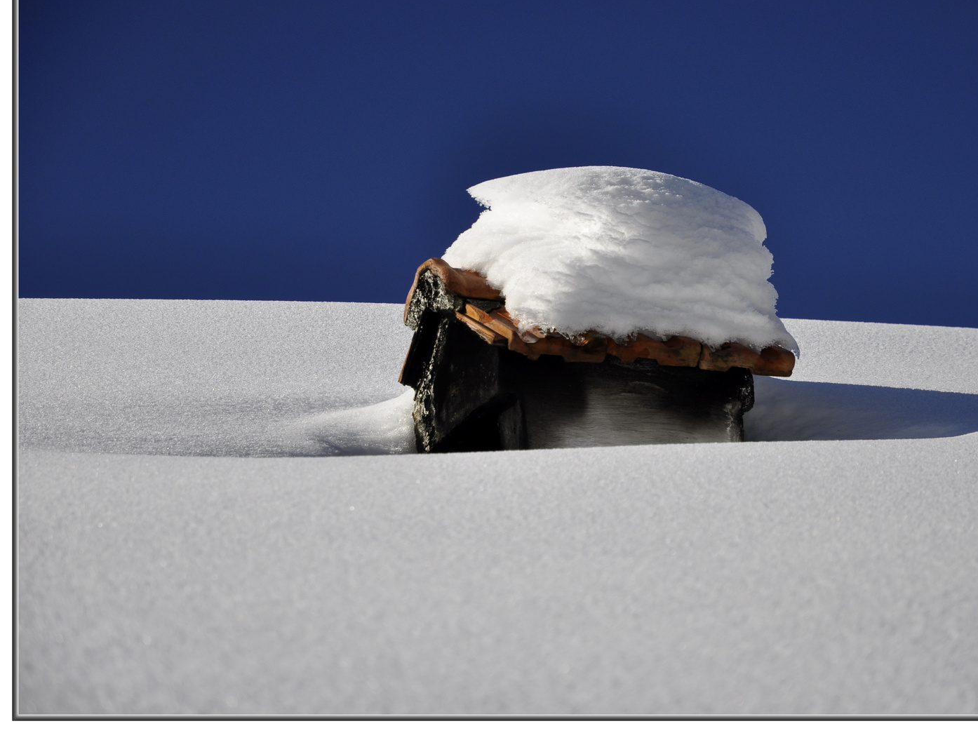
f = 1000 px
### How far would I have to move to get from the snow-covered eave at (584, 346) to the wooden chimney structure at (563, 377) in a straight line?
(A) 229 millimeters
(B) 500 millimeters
(A)

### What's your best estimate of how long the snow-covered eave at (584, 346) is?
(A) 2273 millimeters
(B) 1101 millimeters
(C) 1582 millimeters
(B)

